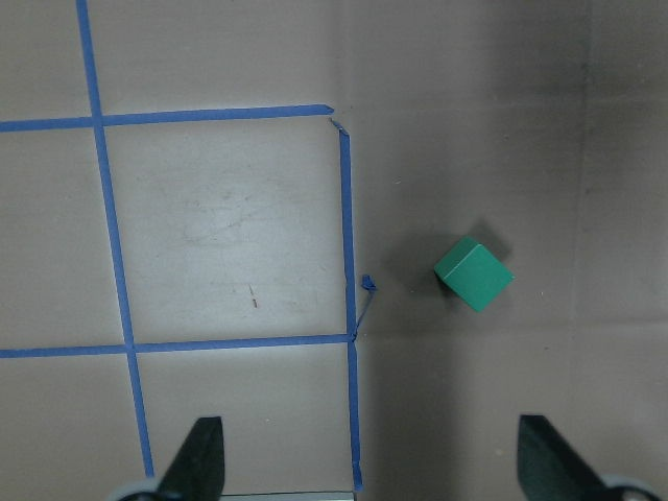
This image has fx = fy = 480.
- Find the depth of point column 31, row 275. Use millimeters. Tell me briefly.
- Point column 31, row 275 appears at a camera distance of 503 millimeters.
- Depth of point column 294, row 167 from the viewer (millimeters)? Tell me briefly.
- The distance between the lens and point column 294, row 167 is 482 millimeters.
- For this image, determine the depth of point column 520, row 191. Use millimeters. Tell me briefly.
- Seen from the camera, point column 520, row 191 lies at a depth of 489 millimeters.
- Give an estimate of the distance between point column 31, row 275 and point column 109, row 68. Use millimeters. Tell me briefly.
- Point column 109, row 68 lies at a distance from point column 31, row 275 of about 227 millimeters.
